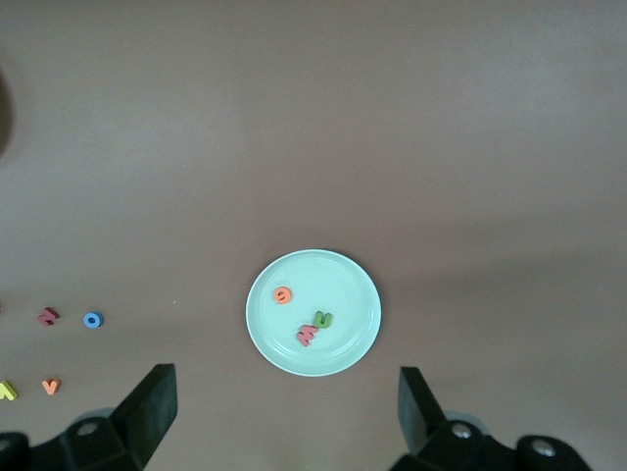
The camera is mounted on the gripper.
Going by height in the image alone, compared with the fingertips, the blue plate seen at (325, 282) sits higher.
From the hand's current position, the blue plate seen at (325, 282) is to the right.
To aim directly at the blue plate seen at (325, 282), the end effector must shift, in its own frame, down.
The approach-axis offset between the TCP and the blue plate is 39.9cm.
